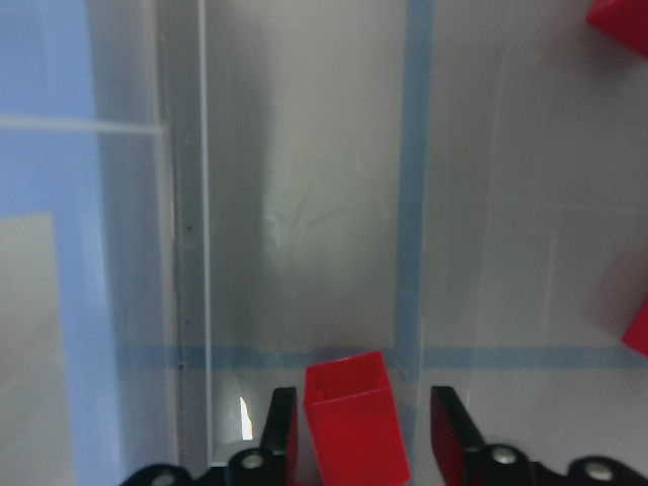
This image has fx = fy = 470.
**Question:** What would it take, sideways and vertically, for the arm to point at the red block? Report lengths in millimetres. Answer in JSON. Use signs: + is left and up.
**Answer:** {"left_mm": 3, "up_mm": -4}

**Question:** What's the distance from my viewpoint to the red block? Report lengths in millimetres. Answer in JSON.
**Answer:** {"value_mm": 163}

